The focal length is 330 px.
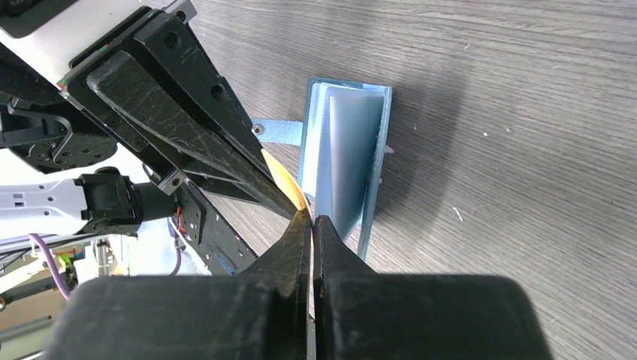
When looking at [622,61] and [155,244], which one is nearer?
[622,61]

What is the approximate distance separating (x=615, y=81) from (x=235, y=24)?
1.111 feet

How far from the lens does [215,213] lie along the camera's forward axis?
0.460 metres

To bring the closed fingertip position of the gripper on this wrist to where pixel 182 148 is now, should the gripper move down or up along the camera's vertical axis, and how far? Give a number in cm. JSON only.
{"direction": "up", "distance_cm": 3.3}

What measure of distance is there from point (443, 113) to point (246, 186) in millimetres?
127

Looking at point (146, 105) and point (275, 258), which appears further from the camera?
point (146, 105)

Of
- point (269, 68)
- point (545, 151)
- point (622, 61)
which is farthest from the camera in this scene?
point (269, 68)

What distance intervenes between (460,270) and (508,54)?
0.424 feet

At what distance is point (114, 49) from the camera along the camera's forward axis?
0.145m

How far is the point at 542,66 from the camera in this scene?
159 millimetres

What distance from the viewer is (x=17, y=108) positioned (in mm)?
213

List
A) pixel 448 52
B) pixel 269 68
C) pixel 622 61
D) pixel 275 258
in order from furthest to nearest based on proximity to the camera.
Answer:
pixel 269 68
pixel 448 52
pixel 622 61
pixel 275 258

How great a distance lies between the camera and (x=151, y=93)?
14.7 centimetres

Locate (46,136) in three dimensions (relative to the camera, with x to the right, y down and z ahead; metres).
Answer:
(-0.202, -0.033, 0.236)

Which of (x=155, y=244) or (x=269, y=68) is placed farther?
(x=155, y=244)

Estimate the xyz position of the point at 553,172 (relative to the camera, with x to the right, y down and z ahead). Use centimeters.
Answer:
(11.7, -0.5, 16.2)

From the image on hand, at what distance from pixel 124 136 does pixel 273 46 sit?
18.9cm

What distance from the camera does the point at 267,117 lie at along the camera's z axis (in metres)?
0.336

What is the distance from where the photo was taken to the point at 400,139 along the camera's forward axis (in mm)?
224

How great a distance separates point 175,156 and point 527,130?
0.642 ft

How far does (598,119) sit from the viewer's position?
0.147 metres

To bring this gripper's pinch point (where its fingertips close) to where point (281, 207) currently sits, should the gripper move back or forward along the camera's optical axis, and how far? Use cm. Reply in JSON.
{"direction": "forward", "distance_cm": 3.8}

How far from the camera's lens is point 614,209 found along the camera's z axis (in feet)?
0.481

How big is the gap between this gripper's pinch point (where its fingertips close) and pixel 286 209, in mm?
42

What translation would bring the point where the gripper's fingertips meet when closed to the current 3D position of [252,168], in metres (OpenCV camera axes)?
(-0.034, -0.024, 0.029)

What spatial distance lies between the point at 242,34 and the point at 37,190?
1.022ft

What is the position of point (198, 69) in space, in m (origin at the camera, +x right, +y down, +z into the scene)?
(-0.061, -0.056, 0.162)
